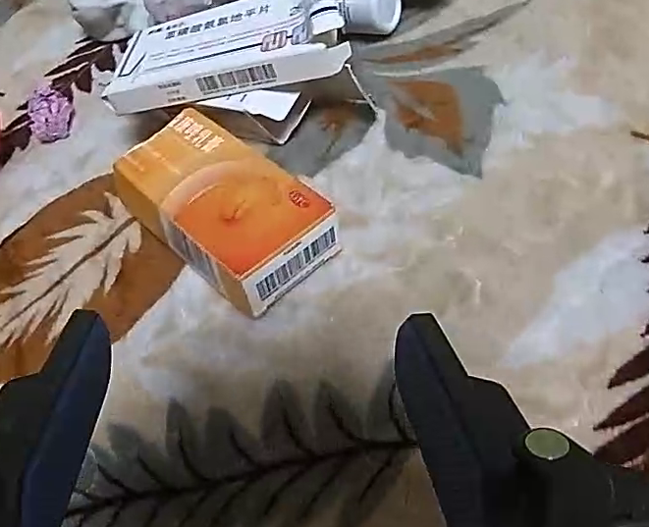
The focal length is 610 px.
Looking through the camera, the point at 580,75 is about 24.2 cm away.
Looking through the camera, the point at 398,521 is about 17.3 cm away.
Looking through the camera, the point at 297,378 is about 20.6 cm away.
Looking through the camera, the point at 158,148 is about 25.6 cm away.
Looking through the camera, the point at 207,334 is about 22.5 cm away.
